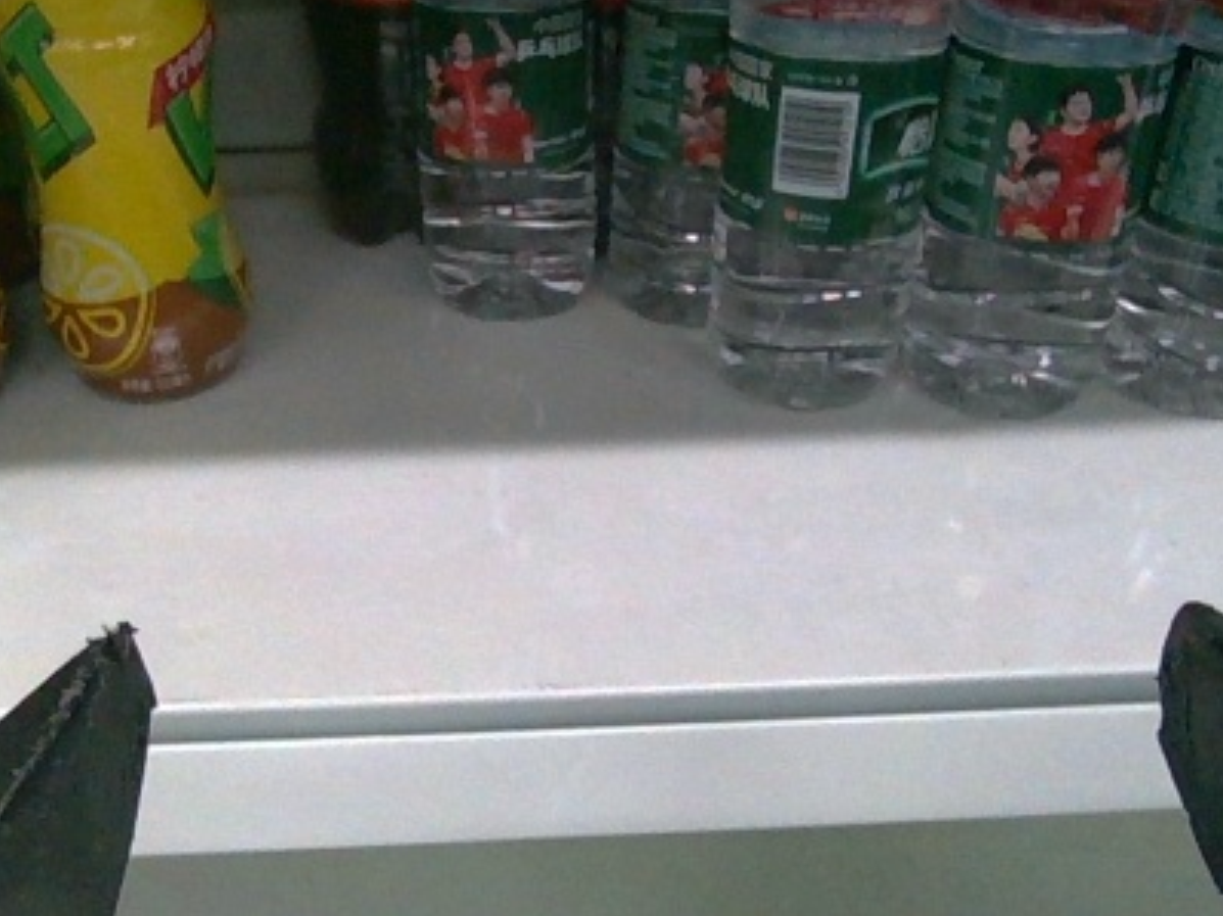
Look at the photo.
Any idea how wide the green label located at x=826, y=133 is (inches)? Spell it out.
Two inches.
please estimate depth for the green label located at x=826, y=133
Report lengths in inches. Spell it out.
Fourteen inches.
